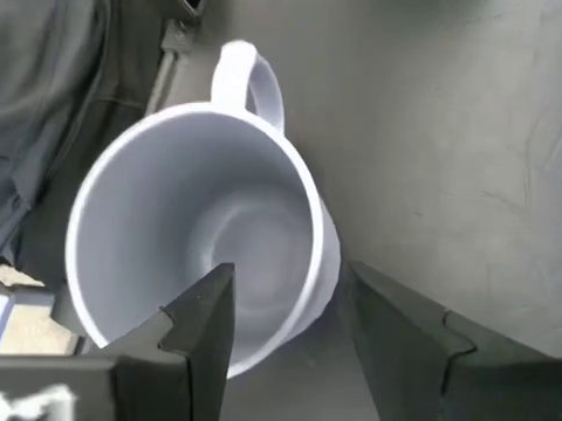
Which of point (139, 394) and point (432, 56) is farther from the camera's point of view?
point (432, 56)

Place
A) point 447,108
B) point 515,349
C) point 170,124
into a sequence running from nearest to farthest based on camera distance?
point 515,349 → point 170,124 → point 447,108

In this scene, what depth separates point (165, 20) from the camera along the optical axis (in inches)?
9.65

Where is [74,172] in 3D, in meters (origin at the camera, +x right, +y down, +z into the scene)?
(-0.304, -0.056, 0.533)

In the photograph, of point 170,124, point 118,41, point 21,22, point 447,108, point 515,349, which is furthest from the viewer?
point 118,41

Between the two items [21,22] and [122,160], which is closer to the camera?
[122,160]

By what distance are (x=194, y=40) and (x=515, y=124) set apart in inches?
7.56

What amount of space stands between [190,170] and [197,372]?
11.0 centimetres

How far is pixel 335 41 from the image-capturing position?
21.9cm

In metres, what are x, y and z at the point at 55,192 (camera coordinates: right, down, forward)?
(-0.332, -0.027, 0.532)

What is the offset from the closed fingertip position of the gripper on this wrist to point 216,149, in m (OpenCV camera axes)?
(-0.028, -0.044, 0.041)

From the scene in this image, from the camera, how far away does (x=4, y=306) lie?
1.754 feet

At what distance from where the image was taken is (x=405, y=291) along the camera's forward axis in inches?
3.26

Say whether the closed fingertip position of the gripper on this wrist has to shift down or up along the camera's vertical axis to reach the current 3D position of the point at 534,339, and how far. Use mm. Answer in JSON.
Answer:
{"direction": "down", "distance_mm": 35}

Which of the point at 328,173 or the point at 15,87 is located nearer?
the point at 328,173

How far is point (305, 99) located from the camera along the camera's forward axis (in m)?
0.217

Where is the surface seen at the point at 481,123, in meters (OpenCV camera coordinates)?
(0.096, -0.042, 0.189)

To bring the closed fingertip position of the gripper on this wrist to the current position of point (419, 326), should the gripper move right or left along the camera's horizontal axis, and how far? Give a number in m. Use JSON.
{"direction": "right", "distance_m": 0.021}

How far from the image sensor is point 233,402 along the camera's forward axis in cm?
19.4

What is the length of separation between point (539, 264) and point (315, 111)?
0.128 meters

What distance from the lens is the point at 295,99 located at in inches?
8.60

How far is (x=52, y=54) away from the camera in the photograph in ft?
1.647

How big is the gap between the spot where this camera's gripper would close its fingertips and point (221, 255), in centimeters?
10.1

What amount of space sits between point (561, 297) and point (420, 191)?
0.234 ft

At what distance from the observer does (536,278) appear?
0.558 feet

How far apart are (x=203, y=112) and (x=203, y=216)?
0.081 meters

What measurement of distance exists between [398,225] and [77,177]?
497 mm
